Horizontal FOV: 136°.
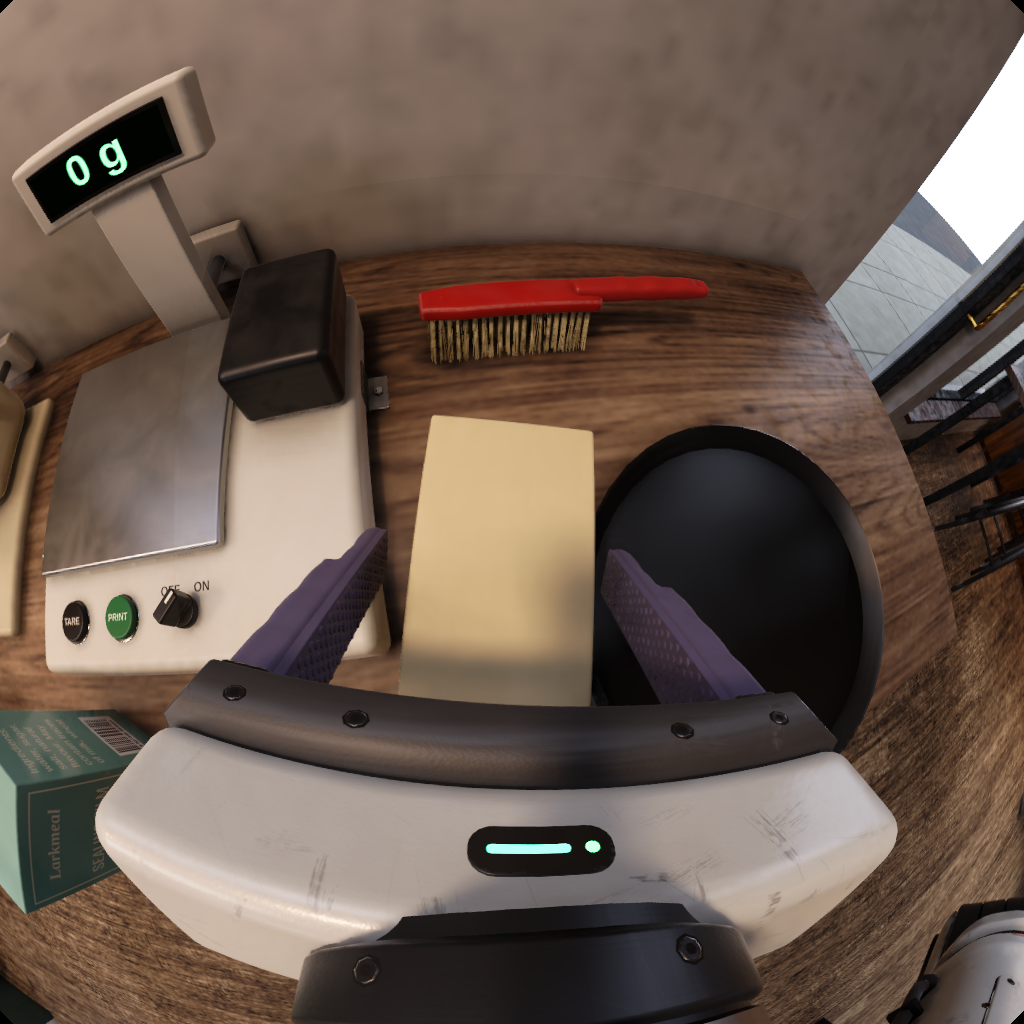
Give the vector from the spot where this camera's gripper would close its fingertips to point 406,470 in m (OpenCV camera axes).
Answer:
(-0.078, -0.058, 0.132)

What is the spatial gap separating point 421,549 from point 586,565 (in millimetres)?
63

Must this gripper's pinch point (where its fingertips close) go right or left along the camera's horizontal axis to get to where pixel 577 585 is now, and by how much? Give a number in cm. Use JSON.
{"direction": "right", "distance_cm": 3.2}

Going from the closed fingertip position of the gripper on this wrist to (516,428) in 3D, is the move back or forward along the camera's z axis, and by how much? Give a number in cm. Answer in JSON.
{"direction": "back", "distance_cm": 2.8}

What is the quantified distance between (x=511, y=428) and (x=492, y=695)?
0.106m

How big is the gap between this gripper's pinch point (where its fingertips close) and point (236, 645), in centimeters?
17.8

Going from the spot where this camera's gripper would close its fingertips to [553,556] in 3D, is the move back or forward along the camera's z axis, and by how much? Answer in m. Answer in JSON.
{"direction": "back", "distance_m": 0.045}

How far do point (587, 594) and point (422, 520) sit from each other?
0.224ft

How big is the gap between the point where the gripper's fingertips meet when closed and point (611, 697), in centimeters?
16.2

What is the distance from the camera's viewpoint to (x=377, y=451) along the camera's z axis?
342 millimetres

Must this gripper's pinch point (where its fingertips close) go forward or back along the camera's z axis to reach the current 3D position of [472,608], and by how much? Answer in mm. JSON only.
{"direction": "back", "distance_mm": 54}

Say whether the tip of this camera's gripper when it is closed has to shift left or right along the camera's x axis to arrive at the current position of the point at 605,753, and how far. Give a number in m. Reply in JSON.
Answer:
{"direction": "right", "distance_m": 0.023}

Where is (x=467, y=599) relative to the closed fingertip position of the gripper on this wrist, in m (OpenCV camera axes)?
(-0.009, 0.007, -0.053)

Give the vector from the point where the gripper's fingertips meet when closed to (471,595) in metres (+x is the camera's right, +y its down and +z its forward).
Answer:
(-0.008, 0.006, -0.053)

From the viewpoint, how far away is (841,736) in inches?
10.97

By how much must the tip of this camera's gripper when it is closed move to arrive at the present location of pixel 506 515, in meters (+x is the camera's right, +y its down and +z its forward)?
(0.005, -0.023, -0.041)

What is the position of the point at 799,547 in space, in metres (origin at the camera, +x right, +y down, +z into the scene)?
(0.276, 0.034, 0.349)

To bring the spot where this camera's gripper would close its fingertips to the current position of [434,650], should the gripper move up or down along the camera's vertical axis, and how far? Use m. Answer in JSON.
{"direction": "down", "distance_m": 0.025}

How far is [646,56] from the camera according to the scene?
0.225m

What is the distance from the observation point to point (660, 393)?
1.288ft
